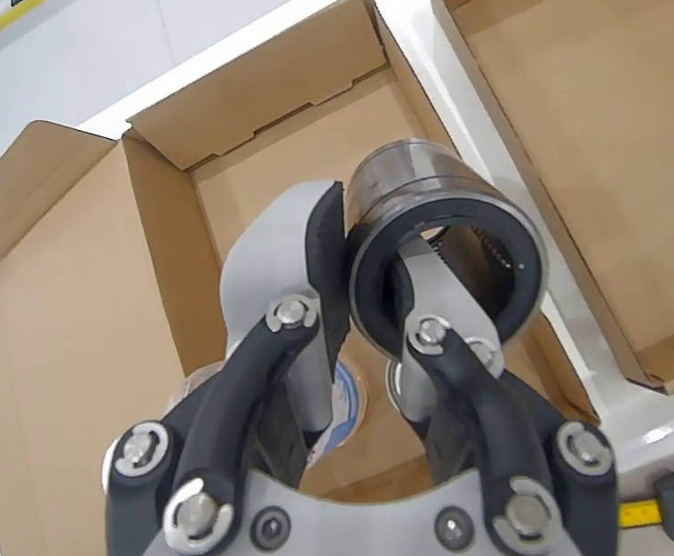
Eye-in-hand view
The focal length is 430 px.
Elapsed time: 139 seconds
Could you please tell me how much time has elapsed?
The elapsed time is 139 seconds.
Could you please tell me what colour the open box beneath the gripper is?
The open box is brown.
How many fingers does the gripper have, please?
Two fingers
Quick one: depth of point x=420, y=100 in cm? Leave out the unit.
29
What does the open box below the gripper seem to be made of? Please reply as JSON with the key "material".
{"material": "cardboard"}
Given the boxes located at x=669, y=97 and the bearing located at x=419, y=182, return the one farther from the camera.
boxes
